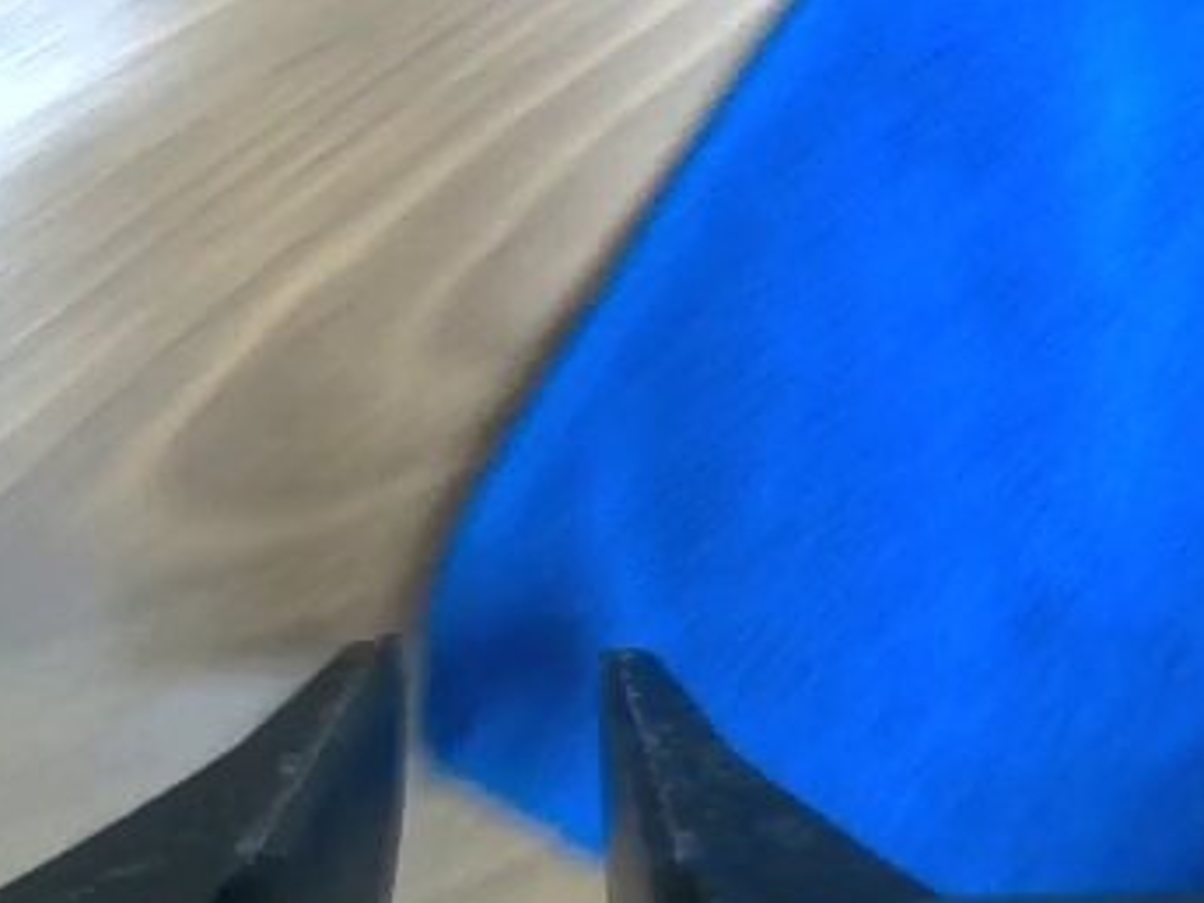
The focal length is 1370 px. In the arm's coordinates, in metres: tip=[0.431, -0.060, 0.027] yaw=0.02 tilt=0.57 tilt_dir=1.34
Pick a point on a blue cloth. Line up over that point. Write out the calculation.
Blue cloth: pixel (1107, 411)
Going straight down, the gripper lands at: (487, 627)
Gap right in the image ~ 0.075 m
Gap up in the image ~ 0.022 m
Image right, in the arm's axes = (cos(yaw), sin(yaw)) = (cos(0.02), sin(0.02)) = (1.000, 0.020)
Image up, in the arm's axes = (-sin(yaw), cos(yaw)) = (-0.020, 1.000)
Move = gap right * image right + gap up * image up = 0.075 * (1.000, 0.020) + 0.022 * (-0.020, 1.000) = (0.075, 0.024) m
Target = tip + move = (0.431, -0.060) + (0.075, 0.024) = (0.506, -0.036) m
Distance to move = sqrt(0.075**2 + 0.024**2) = 0.079 m
Lined up already (within 0.02 m)? 0.079 >= 0.02, so no
